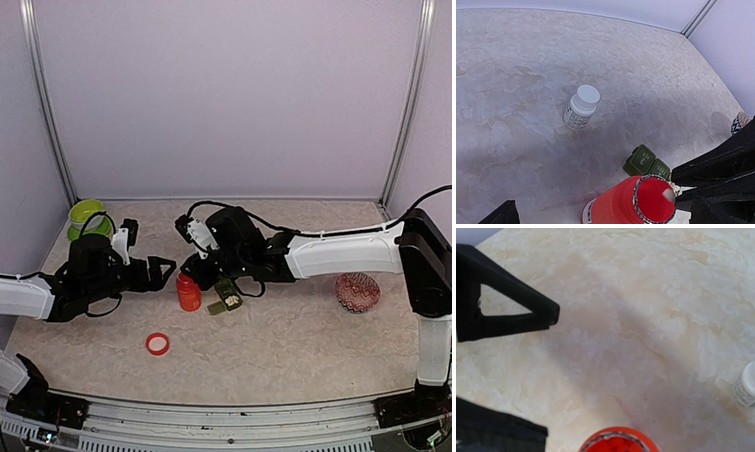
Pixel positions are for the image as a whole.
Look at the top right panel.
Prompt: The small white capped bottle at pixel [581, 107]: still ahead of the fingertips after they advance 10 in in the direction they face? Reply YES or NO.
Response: NO

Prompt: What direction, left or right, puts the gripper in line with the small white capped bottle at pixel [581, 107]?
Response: left

